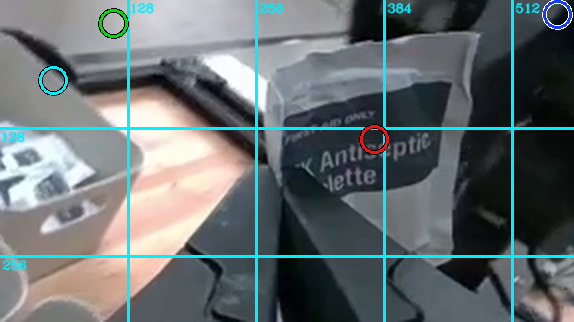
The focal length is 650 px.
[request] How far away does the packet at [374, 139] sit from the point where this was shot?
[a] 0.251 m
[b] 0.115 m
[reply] b
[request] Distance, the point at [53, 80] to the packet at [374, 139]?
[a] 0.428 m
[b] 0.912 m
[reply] a
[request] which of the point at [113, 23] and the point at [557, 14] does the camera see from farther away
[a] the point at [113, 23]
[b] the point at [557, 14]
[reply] a
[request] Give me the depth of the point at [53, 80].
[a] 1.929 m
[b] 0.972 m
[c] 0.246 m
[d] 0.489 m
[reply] d
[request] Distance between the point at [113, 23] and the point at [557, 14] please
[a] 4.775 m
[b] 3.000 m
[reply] b
